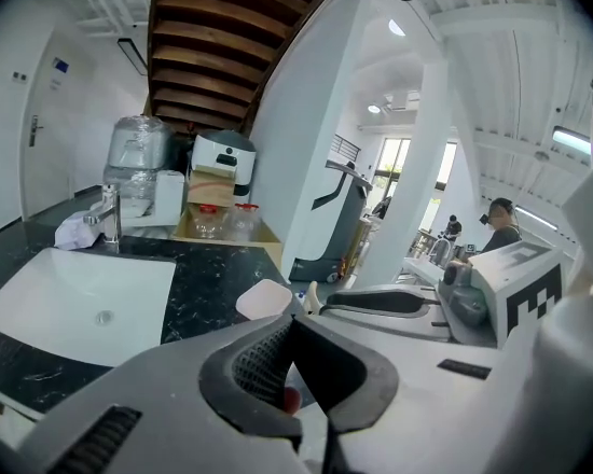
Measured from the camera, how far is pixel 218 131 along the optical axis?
1.144m

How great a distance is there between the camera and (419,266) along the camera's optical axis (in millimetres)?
1435

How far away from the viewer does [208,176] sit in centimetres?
101.8

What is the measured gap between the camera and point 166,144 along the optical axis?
3.572 ft

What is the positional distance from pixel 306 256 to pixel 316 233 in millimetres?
224

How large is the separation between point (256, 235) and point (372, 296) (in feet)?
3.555

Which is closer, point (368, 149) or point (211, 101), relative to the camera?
point (211, 101)

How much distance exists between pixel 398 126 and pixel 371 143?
5.125 ft

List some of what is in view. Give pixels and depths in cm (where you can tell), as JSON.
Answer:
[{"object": "water jug", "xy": [138, 156]}, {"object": "block", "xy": [265, 298], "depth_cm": 35.5}, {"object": "tap", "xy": [110, 213]}]

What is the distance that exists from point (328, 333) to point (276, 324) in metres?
0.033

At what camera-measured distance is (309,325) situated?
9.1cm

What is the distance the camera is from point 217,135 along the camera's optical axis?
1130mm

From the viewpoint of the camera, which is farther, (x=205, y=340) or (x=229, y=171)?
(x=229, y=171)

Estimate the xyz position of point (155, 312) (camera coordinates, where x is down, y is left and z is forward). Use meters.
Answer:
(0.141, 0.259, 0.226)

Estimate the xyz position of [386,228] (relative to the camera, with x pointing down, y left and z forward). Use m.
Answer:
(-0.071, -0.789, 1.327)

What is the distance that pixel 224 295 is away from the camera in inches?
13.22

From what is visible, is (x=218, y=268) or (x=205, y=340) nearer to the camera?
(x=205, y=340)

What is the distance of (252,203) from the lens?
159.1 centimetres
